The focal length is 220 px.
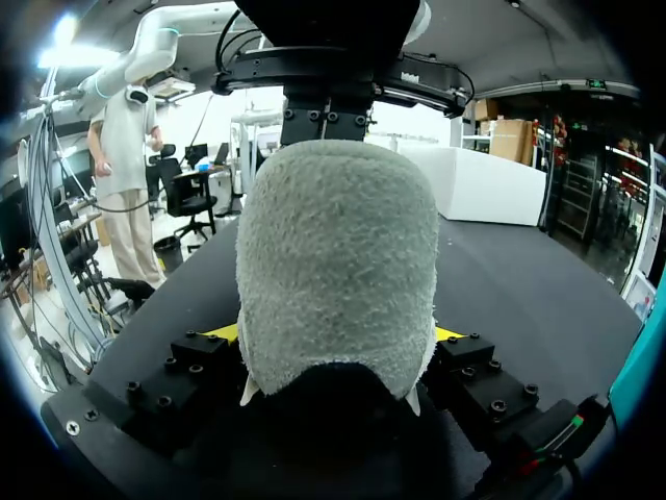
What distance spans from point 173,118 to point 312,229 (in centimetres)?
602.8

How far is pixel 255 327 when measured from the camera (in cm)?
5.9

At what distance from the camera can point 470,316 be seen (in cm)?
15.4

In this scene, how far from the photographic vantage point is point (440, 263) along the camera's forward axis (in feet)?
0.78

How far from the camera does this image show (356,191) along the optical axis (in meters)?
0.05

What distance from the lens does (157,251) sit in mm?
1281

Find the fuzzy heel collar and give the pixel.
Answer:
[334,260]

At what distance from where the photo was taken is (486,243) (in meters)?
0.29

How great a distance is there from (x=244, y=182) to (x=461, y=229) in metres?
2.15

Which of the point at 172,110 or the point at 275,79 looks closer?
the point at 275,79

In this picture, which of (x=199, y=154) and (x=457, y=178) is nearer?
(x=457, y=178)

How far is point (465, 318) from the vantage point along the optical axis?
0.15 m

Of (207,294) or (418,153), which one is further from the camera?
(418,153)

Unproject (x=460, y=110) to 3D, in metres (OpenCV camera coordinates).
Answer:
(0.071, -0.076, 0.093)

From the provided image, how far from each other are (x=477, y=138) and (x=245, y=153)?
4217 mm

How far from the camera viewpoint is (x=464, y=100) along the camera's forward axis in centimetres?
8.7

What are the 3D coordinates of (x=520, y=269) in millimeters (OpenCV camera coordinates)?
(250, 32, 217)

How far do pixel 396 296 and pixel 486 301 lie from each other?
17.4cm
